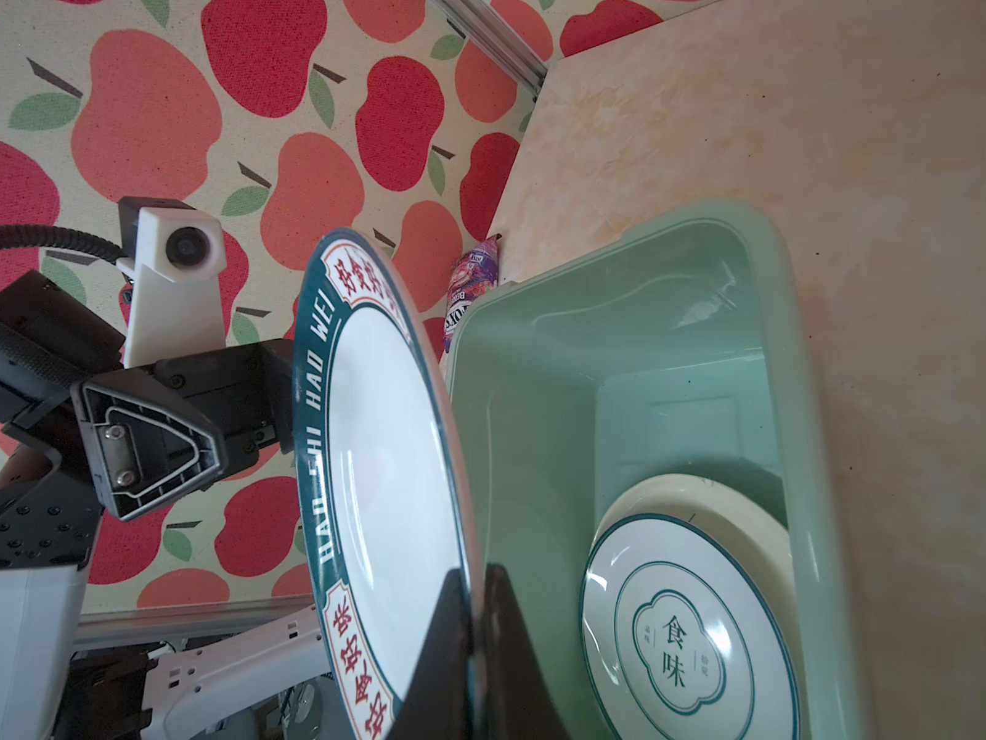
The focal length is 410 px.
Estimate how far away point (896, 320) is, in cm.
29.4
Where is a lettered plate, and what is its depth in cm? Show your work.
Location: (683, 641)
Edges: (581, 626), (778, 626)
Span in the image = 778 - 581 = 197 px
Real span ≈ 16.9 cm
Depth = focal length · real span / span in the image = 410 · 16.9 / 197 = 35.2 cm
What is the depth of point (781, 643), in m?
0.279
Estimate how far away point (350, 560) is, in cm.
20.1
